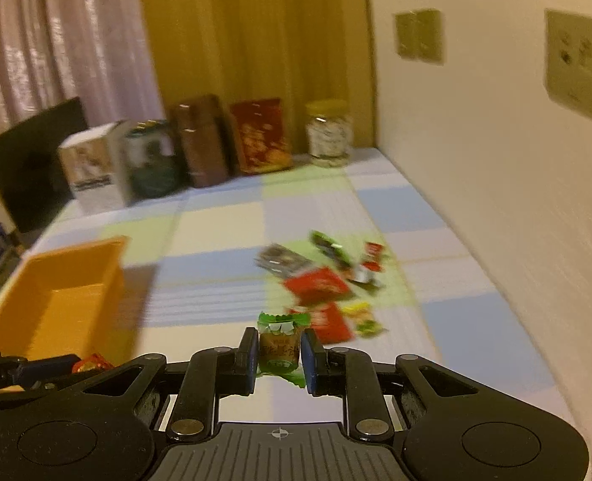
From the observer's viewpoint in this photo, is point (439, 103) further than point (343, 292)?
Yes

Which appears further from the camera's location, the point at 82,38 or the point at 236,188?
the point at 82,38

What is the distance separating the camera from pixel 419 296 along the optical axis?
0.355m

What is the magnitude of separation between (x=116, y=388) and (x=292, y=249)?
15.46 inches

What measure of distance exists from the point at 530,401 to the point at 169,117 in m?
0.821

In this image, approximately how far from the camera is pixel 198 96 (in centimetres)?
62.8

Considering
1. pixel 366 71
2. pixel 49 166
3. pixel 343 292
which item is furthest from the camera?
pixel 49 166

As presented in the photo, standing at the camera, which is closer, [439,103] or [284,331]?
[284,331]

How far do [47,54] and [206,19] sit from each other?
1.314m

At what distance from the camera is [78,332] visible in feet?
1.143

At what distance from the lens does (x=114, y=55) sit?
1.198m

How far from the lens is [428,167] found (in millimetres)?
523

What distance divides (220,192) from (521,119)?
0.561m

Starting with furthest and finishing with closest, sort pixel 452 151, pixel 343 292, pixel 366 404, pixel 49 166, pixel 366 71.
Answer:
1. pixel 49 166
2. pixel 366 71
3. pixel 452 151
4. pixel 343 292
5. pixel 366 404

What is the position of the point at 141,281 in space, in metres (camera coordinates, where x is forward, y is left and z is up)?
(0.431, 0.230, -0.060)

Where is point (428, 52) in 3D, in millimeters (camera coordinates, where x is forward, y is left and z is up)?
(413, -216, 306)

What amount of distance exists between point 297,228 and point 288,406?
298mm

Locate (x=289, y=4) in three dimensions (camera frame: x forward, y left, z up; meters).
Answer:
(0.558, 0.005, 0.524)

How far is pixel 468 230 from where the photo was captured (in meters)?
0.419

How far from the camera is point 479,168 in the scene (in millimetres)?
367

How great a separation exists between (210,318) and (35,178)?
869 millimetres

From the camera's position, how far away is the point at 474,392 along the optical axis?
66mm

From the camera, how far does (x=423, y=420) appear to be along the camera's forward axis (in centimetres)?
5.6
